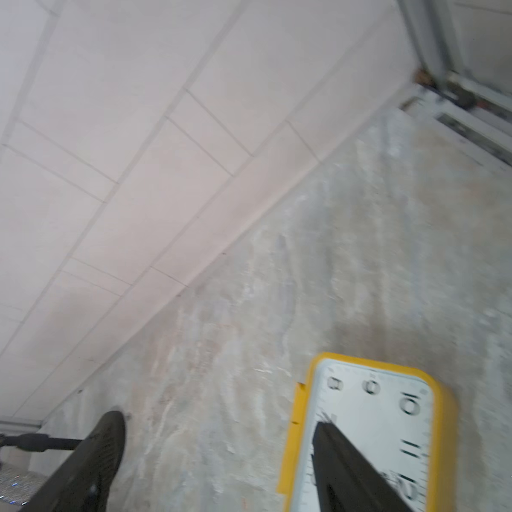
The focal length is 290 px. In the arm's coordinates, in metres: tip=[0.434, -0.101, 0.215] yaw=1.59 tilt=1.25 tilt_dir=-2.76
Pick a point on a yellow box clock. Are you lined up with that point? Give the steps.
Yellow box clock: at (390, 408)
Where the gripper would land, going straight down: (405, 463)
Offset right in the picture ≈ 0.003 m
Offset up in the picture ≈ 0.032 m
Picture right, in the arm's axes = (cos(yaw), sin(yaw)) = (cos(1.59), sin(1.59)) = (-0.019, 1.000)
Picture up, in the arm's axes = (-sin(yaw), cos(yaw)) = (-1.000, -0.019)
Move = offset right × picture right + offset up × picture up = 0.003 × (-0.019, 1.000) + 0.032 × (-1.000, -0.019) = (-0.032, 0.002) m
Target = tip + move = (0.434, -0.101) + (-0.032, 0.002) = (0.402, -0.099) m
Length of the move = √((-0.032)² + 0.002²) = 0.032 m
Lined up (within 0.02 m)? 0.032 ≥ 0.02, so no
